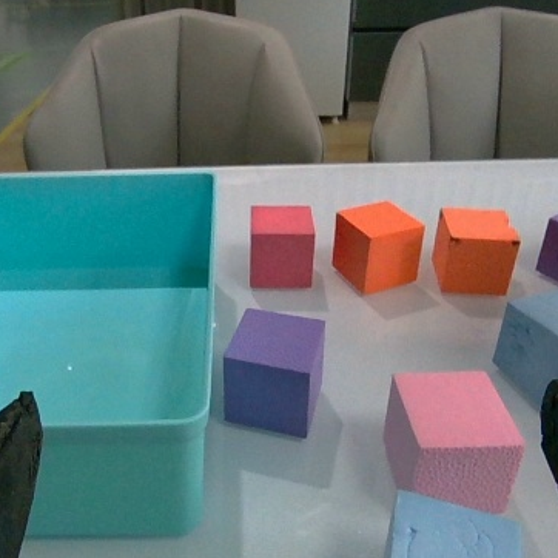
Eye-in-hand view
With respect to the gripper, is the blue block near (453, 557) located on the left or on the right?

right

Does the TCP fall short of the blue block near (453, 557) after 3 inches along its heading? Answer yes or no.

yes

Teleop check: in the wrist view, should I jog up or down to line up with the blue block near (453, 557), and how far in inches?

down: 7.3 inches

